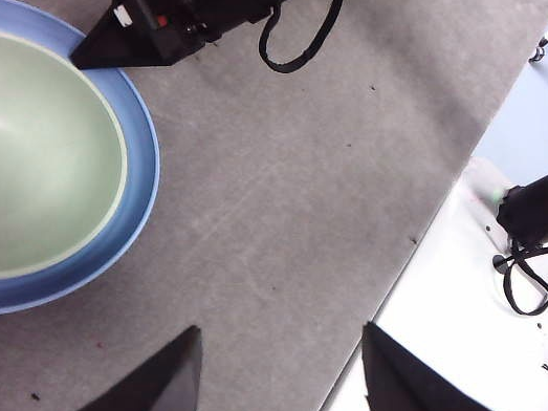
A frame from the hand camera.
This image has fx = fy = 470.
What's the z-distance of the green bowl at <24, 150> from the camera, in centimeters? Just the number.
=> 30.9
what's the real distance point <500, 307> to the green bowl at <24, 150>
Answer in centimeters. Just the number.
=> 42.2
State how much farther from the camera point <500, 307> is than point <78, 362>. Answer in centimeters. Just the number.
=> 16.1
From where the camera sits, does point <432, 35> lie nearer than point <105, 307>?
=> no
